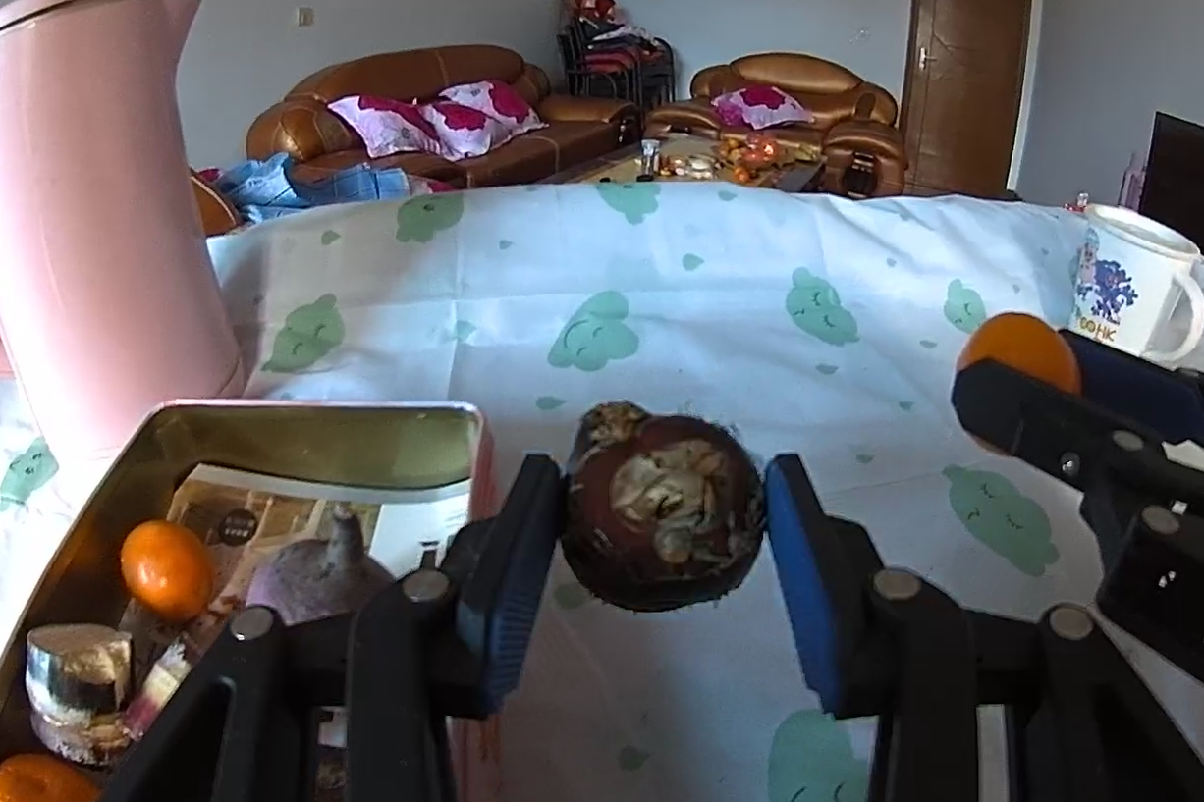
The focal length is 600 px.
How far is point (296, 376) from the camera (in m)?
0.286
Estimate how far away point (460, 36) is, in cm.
322.6
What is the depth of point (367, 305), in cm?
33.0
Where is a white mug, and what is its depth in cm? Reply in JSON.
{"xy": [1133, 261], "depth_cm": 31.0}
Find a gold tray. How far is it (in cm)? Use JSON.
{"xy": [397, 447], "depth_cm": 20.8}
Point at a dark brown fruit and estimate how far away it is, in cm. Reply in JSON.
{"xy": [665, 522], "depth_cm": 10.3}
